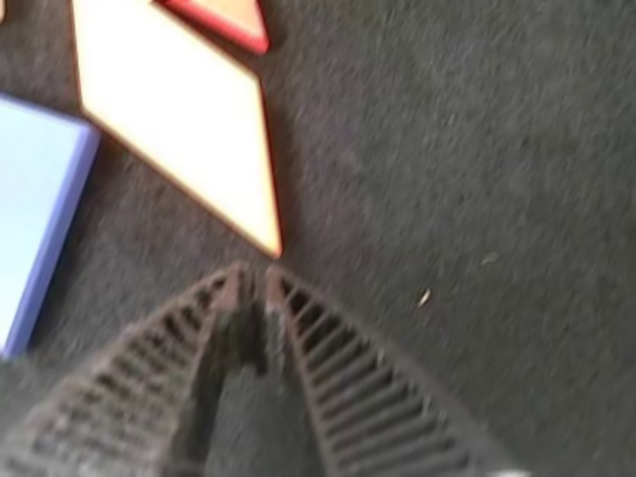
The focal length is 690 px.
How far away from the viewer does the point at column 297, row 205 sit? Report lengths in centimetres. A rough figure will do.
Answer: 14 centimetres.
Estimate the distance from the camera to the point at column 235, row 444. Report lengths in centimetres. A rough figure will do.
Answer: 14 centimetres.
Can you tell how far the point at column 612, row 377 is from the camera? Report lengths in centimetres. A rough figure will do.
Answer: 14 centimetres.
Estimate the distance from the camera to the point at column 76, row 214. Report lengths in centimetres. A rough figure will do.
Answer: 14 centimetres.
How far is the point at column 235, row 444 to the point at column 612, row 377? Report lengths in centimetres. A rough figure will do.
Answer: 7 centimetres.
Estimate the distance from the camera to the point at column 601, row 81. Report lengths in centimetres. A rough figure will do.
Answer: 14 centimetres.
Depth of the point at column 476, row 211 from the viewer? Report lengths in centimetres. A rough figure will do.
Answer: 14 centimetres.
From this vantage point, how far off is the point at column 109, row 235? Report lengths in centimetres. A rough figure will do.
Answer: 14 centimetres.
